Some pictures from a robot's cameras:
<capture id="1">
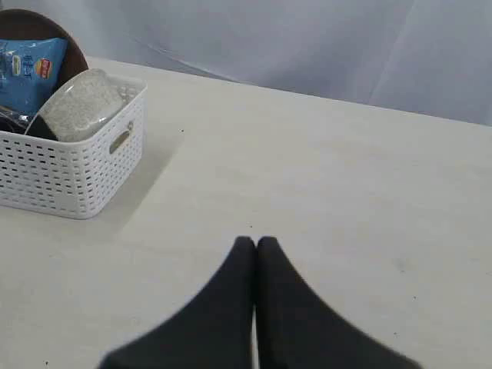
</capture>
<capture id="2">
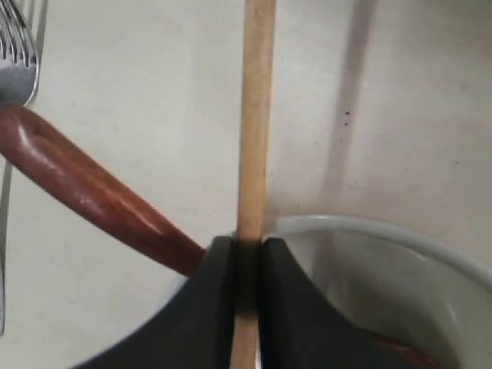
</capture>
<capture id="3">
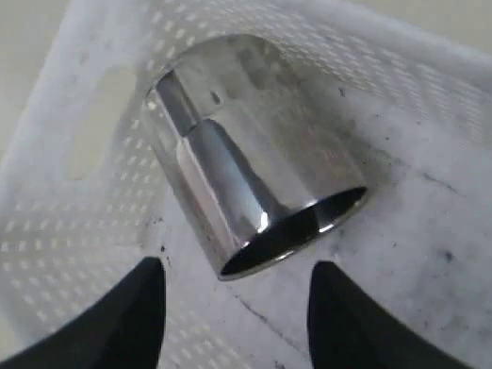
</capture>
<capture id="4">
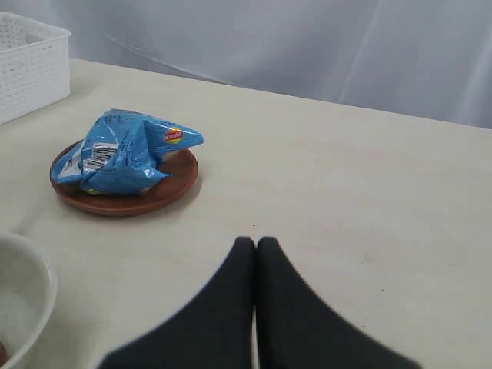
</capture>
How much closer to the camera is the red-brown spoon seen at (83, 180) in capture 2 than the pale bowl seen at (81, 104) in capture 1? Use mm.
236
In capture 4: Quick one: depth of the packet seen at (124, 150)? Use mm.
386
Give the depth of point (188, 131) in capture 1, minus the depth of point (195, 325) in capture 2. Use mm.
439
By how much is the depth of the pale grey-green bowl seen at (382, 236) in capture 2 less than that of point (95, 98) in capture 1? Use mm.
191
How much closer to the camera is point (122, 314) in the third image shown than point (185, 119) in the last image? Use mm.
483
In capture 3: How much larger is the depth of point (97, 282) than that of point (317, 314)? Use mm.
120
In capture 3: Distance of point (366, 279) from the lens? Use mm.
206
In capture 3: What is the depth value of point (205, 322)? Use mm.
241
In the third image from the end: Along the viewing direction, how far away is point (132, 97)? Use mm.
192
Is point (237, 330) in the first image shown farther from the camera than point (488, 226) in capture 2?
no
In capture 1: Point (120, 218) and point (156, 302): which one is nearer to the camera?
point (156, 302)
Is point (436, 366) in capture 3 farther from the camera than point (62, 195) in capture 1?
no
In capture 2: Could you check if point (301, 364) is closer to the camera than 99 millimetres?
yes
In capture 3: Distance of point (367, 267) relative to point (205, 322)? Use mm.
89
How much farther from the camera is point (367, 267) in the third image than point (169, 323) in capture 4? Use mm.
137
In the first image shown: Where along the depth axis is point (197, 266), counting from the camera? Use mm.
344
